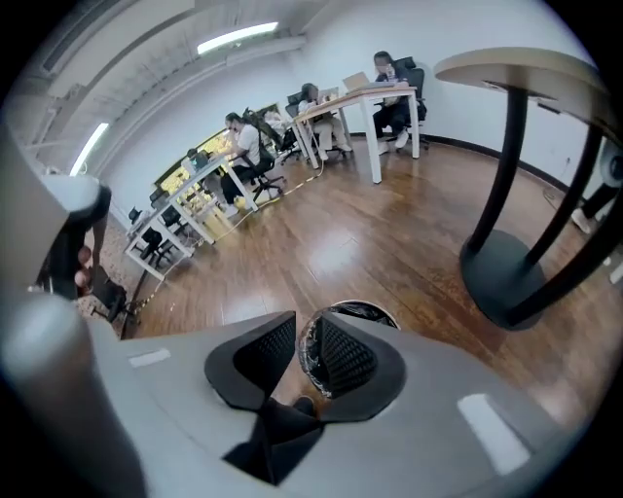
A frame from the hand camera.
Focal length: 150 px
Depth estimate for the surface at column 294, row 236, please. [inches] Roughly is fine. 42 inches
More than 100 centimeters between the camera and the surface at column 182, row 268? Yes
